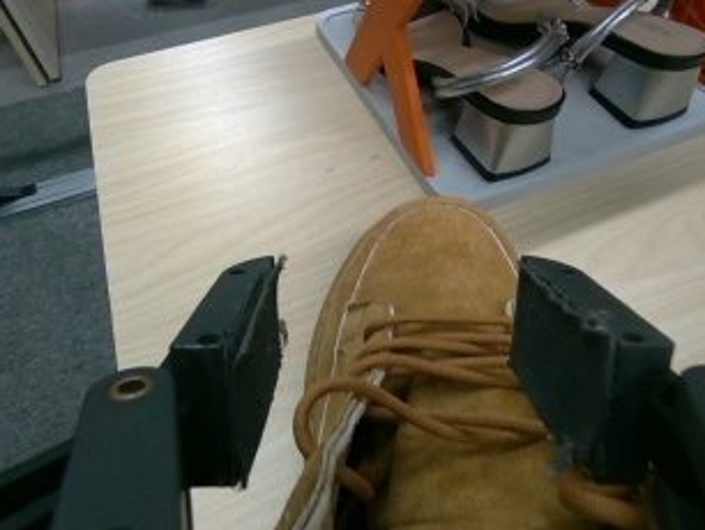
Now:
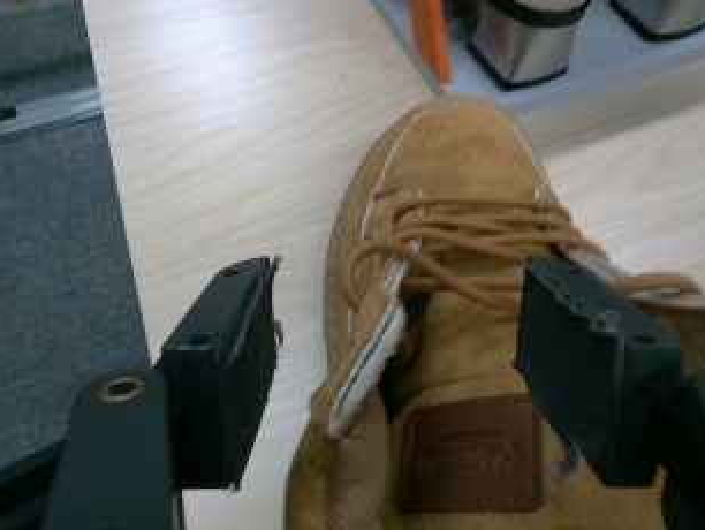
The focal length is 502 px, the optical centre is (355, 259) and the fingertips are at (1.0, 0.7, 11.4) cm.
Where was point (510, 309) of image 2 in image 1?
[474, 443]
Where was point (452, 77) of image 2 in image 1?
[436, 170]
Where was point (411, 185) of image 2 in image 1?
[383, 299]
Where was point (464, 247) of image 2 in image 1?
[430, 372]
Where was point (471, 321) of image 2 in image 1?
[438, 452]
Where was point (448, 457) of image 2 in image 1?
out of view
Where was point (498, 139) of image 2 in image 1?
[473, 244]
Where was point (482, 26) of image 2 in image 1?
[464, 121]
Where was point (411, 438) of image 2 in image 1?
out of view
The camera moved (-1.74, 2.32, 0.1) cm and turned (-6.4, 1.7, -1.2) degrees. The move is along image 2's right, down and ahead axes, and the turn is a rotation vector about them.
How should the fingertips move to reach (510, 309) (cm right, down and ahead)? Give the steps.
Same point in image 1: (474, 443)
Lens distortion: small
Corrected for the turn = (474, 443) rotated by (6.4, -1.7, 1.2) degrees = (452, 383)
Parallax in y = 383 - 309 = 74 px
Pixels from centre = 383 - 259 = 124 px
Depth = (focal length × move down - pixels from centre × move ahead) / parallax = (502 × 2.32 - 124 × 0.1) / 74 = (1164.64 - 12.4) / 74 = 1152.24 / 74 = 15.6 cm
Right of the camera = (x - centre x) × depth / focal length = (510 - 355) × 15.6 / 502 = 4.8 cm
Down from the camera = (y - centre y) × depth / focal length = (309 - 259) × 15.6 / 502 = 1.6 cm
From the fingertips = (right, down, depth) - fingertips = (4.8, 1.6, 15.6) - (1.0, 0.7, 11.4) = (3.8, 0.9, 4.2) cm
Between the fingers? no
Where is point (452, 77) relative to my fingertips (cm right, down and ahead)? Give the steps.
Same point in image 1: (436, 170)
Lens distortion: small
Corrected for the turn = (436, 170) rotated by (6.4, -1.7, 1.2) degrees = (425, 113)
Parallax in y = 113 - 77 = 36 px
Pixels from centre = 113 - 259 = -146 px
Depth = (focal length × move down - pixels from centre × move ahead) / parallax = (502 × 2.32 - (-146) × 0.1) / 36 = (1164.64 - (-14.6)) / 36 = 1179.24 / 36 = 32.8 cm
Right of the camera = (x - centre x) × depth / focal length = (452 - 355) × 32.8 / 502 = 6.3 cm
Down from the camera = (y - centre y) × depth / focal length = (77 - 259) × 32.8 / 502 = -11.9 cm
From the fingertips = (right, down, depth) - fingertips = (6.3, -11.9, 32.8) - (1.0, 0.7, 11.4) = (5.3, -12.6, 21.4) cm
Between the fingers? no
